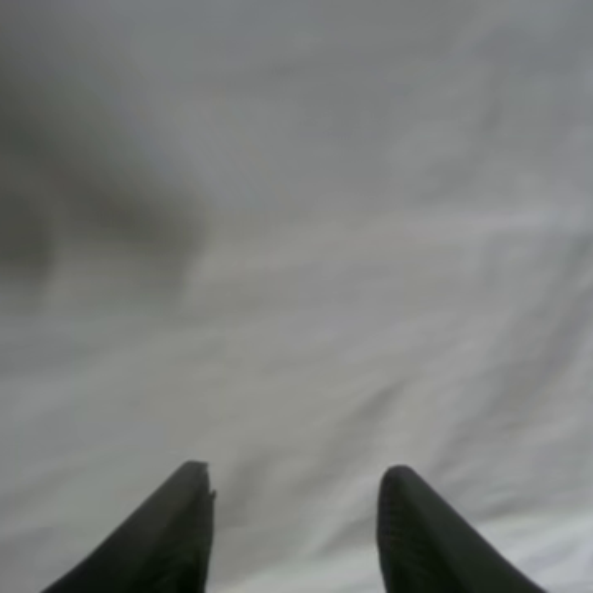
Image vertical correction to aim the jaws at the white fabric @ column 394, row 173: up
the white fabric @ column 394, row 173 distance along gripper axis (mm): 47
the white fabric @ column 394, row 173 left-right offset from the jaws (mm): 22 right
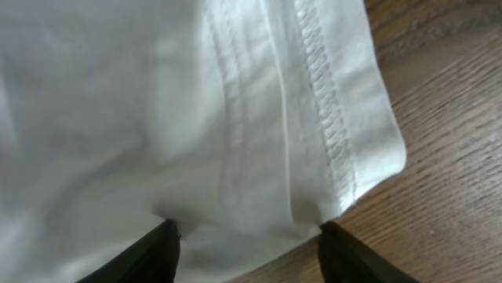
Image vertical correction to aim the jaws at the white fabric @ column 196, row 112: up
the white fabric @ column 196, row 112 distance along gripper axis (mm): 10
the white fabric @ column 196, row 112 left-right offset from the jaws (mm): 18 left
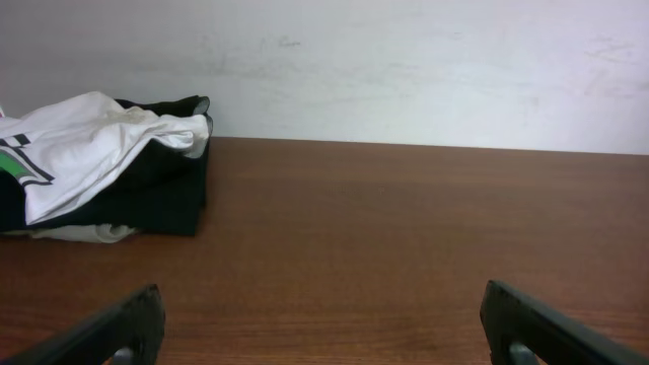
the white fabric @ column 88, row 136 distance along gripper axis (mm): 287
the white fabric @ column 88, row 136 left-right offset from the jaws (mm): 271 left
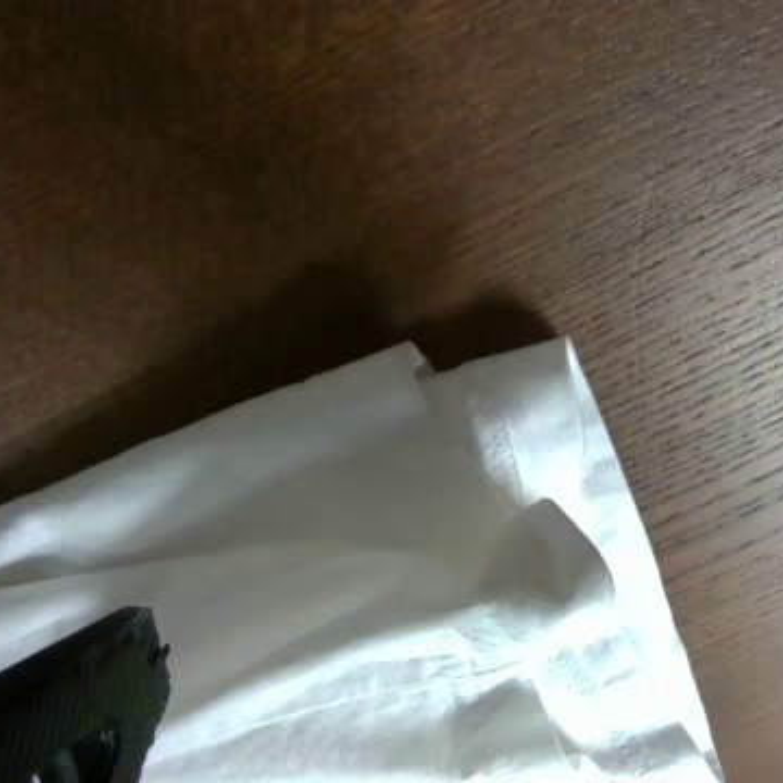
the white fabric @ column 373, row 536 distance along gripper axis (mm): 46
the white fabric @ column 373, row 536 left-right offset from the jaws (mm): 24 left
